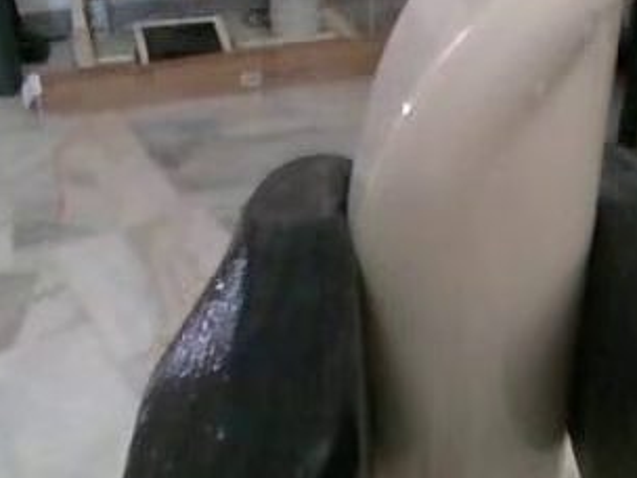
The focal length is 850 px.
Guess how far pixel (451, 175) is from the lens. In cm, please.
6.6 centimeters.
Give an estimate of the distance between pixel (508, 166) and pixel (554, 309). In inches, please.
0.6 inches.
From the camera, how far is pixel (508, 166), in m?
0.065 meters.
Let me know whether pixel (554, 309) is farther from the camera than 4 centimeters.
Yep.
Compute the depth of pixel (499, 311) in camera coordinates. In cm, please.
7.2 centimeters.
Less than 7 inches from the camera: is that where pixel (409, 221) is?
Yep.
